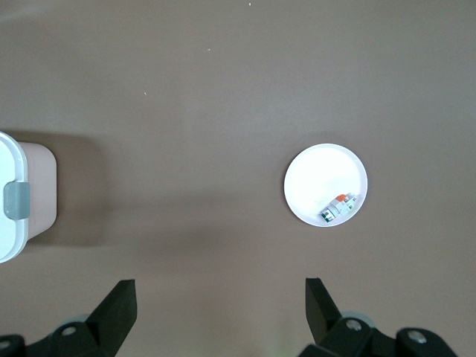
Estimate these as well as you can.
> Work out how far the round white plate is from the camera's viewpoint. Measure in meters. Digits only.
0.641
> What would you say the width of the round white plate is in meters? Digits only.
0.183
